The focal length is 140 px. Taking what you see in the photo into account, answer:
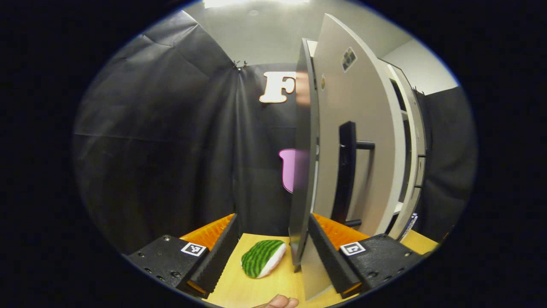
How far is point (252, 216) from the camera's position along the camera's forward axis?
2.774ft

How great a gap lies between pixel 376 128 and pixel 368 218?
100 millimetres

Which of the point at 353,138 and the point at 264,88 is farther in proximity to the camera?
the point at 264,88

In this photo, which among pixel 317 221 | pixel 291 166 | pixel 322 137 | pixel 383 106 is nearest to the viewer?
pixel 383 106

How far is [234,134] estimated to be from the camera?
33.16 inches

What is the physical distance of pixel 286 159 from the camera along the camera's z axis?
0.780m

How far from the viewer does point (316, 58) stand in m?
0.284

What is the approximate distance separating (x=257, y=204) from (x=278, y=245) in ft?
1.322

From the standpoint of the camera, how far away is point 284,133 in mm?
823

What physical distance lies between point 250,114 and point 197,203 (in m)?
0.676

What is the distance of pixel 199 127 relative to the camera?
54.4 cm

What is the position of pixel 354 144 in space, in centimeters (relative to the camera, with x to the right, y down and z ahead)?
(6.8, -1.1, 10.0)

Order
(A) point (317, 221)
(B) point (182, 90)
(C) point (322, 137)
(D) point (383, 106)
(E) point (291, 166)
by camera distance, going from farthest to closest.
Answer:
(E) point (291, 166) → (B) point (182, 90) → (C) point (322, 137) → (A) point (317, 221) → (D) point (383, 106)

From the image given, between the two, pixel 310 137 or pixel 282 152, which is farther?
pixel 282 152

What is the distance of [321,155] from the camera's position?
31.1 cm

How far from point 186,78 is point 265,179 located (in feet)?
2.501

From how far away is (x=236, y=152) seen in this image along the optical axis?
852 mm

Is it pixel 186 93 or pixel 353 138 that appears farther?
pixel 186 93

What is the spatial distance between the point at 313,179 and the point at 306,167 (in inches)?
1.88

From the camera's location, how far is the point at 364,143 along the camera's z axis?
0.104 m

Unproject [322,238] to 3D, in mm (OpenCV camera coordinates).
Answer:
(41, 78, 89)

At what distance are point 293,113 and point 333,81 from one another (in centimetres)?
62.0

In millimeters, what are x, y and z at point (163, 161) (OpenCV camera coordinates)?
(-366, 17, 346)
